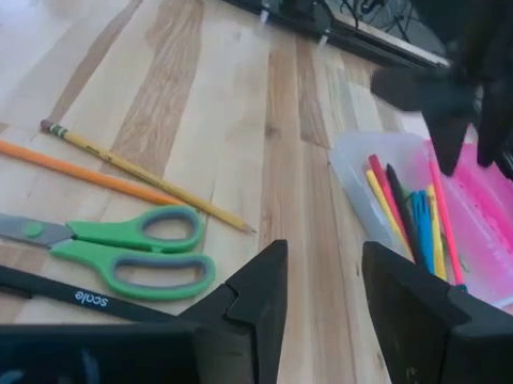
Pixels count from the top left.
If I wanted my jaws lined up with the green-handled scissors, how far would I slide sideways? Left: 13.5 cm
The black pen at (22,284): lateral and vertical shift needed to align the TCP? Left: 16.7 cm, down: 6.3 cm
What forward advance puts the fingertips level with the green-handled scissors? 10.7 cm
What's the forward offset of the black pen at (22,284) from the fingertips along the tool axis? 7.1 cm
